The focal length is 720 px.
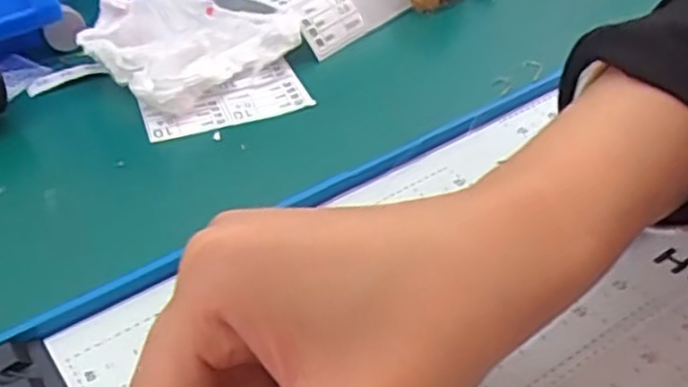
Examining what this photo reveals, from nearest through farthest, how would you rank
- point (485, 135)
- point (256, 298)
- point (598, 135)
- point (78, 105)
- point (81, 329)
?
1. point (256, 298)
2. point (598, 135)
3. point (81, 329)
4. point (485, 135)
5. point (78, 105)

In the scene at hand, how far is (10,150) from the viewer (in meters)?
0.352

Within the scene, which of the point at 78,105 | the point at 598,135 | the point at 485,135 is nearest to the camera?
the point at 598,135

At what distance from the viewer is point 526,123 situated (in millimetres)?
338

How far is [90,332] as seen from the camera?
0.243m

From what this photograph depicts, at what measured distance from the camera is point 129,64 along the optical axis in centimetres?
38.5

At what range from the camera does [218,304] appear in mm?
160

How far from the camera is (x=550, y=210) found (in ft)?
0.572

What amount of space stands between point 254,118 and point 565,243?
226mm

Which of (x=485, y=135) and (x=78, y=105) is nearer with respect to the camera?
(x=485, y=135)

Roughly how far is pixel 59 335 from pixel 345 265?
5.14 inches

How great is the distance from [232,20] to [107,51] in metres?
0.077

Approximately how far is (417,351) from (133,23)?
339mm

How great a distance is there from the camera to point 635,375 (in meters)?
0.225

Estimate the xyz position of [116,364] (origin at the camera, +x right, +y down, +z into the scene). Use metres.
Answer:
(-0.076, 0.057, 0.233)

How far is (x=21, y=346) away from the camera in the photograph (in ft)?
0.772

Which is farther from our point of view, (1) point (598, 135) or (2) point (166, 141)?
(2) point (166, 141)

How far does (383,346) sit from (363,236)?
0.029 meters

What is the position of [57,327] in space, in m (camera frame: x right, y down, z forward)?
(-0.101, 0.047, 0.245)

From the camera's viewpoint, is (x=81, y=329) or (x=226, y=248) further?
(x=81, y=329)

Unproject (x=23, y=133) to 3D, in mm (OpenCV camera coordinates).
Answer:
(-166, -31, 365)

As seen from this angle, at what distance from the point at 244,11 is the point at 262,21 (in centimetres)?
2.1

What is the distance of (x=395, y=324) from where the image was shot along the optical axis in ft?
0.521
